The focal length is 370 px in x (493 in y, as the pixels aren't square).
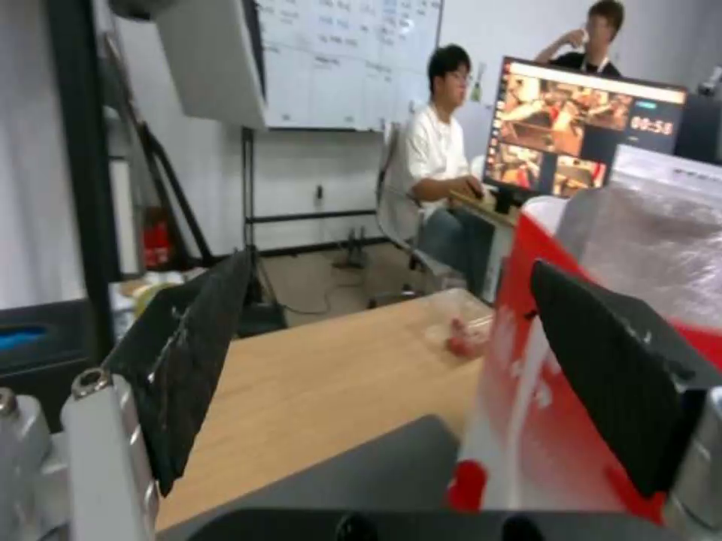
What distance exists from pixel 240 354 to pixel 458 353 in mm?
410

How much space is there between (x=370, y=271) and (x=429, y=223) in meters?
1.11

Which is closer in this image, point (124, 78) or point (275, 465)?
point (275, 465)

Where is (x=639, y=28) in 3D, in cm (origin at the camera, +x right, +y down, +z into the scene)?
(303.9, -199.8, 393.0)

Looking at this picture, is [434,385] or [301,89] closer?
[434,385]

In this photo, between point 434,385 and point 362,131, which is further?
point 362,131

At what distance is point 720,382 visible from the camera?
74 mm

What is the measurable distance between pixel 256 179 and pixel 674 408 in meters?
2.94

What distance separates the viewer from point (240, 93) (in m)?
1.51

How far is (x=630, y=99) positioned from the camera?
130.0 centimetres

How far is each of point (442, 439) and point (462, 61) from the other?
1.97 meters

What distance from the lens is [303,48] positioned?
2.56 m

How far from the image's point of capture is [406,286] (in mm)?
2907

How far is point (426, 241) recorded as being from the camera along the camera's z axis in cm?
217.4

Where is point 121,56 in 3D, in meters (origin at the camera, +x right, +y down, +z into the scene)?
(-1.436, -0.972, 2.164)

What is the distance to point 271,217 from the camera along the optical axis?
2.93 m

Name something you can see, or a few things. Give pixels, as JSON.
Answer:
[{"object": "clear clamshell tray", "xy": [462, 324]}]

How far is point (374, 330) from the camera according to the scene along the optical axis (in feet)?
2.47
